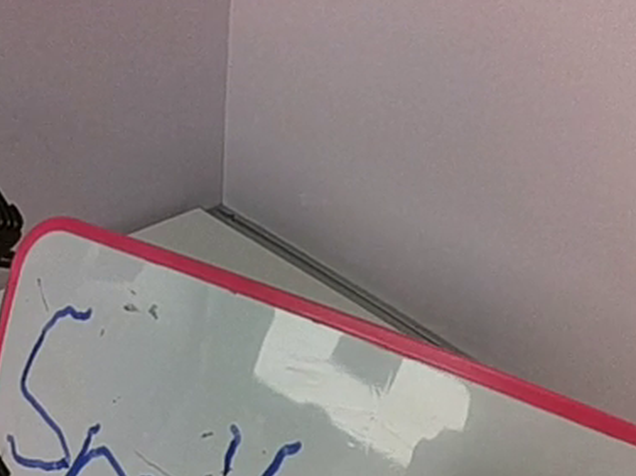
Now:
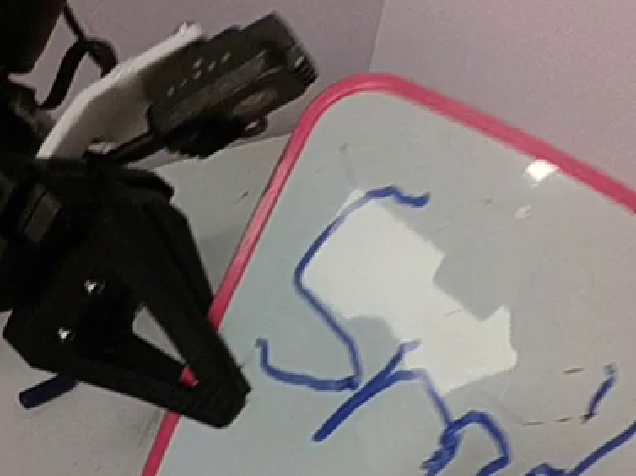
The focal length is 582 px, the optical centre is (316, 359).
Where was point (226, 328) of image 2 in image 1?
out of view
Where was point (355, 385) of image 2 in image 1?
[67, 464]
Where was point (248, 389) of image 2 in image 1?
[8, 473]
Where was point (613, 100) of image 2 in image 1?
[419, 142]
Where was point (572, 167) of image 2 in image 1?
[187, 268]
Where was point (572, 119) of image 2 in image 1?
[388, 167]
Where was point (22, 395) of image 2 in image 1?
out of view
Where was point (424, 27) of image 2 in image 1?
[251, 105]
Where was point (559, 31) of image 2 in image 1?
[362, 86]
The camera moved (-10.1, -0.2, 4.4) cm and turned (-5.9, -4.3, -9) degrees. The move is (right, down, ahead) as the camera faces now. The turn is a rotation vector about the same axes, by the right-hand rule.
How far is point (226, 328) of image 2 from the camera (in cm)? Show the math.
Match in image 1: out of view, so can't triangulate
Depth ≈ 20.1 cm
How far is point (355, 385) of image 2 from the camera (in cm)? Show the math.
Match in image 1: (67, 464)
Lens distortion: too large to triangulate
Depth ≈ 18.6 cm
